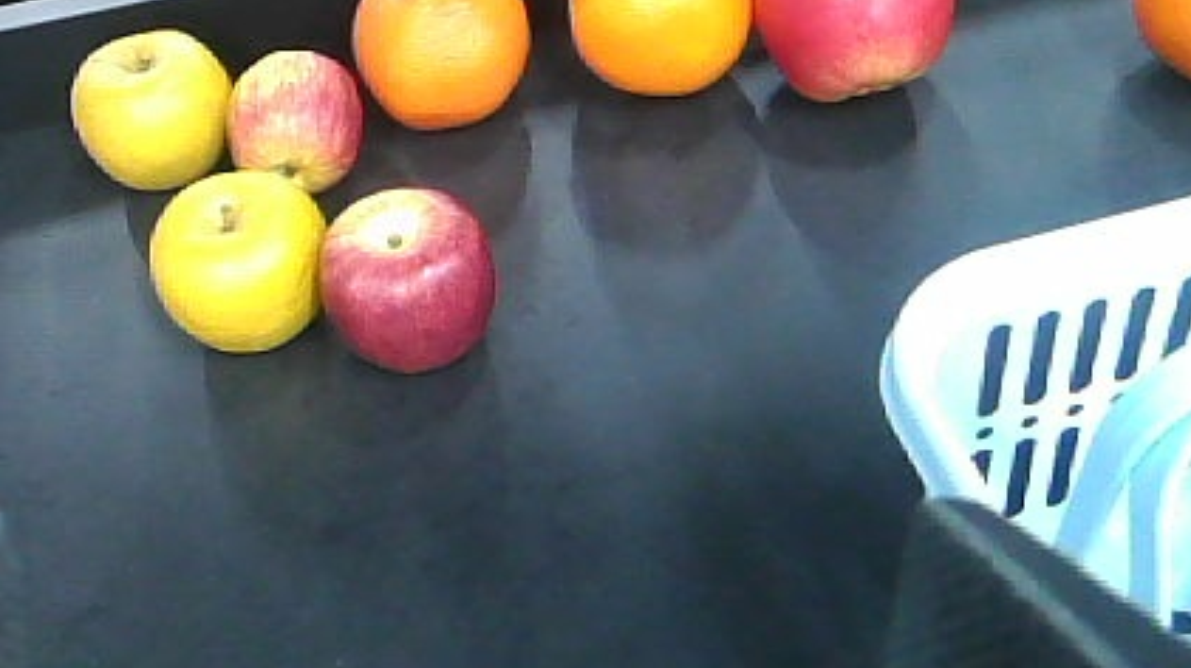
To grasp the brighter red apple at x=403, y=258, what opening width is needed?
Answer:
7.5 centimeters
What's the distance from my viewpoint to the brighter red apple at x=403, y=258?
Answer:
58.8 centimeters
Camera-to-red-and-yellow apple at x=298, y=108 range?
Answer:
67.6 centimeters
